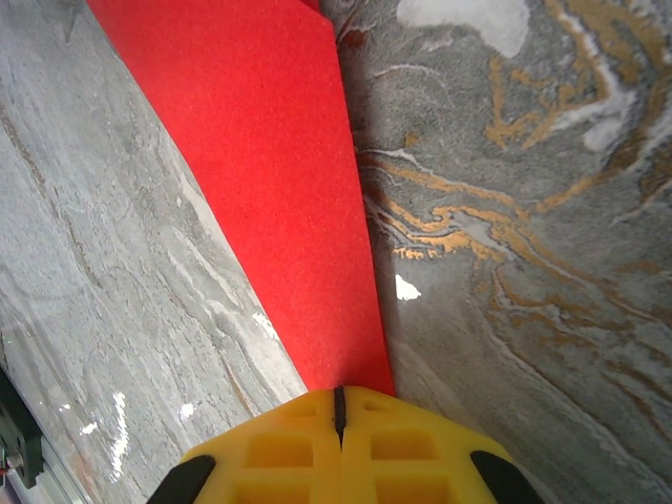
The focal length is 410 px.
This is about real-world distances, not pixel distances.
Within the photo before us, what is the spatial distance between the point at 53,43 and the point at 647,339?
183 millimetres

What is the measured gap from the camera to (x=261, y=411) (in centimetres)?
11.7

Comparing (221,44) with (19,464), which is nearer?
(221,44)

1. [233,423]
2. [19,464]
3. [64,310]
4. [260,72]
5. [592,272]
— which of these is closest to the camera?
[592,272]

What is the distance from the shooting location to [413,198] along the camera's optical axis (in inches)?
2.87

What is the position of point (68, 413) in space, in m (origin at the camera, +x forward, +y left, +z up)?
(0.232, 0.154, -0.092)

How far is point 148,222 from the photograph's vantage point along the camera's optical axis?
0.129 m

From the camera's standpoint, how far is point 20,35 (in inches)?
5.97

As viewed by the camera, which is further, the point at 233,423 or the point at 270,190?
the point at 233,423

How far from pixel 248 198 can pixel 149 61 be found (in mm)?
46

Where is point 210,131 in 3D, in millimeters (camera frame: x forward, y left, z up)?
(96, 30, 28)

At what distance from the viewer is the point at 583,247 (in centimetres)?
5.9

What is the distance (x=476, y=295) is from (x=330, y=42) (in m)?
0.051

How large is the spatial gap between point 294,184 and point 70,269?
0.144 m

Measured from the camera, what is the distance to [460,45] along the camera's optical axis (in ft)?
0.203

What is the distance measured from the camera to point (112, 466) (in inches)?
8.19

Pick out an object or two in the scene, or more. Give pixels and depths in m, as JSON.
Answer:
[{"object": "paper", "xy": [284, 177], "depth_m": 0.087}]

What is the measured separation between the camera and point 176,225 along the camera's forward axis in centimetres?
12.0
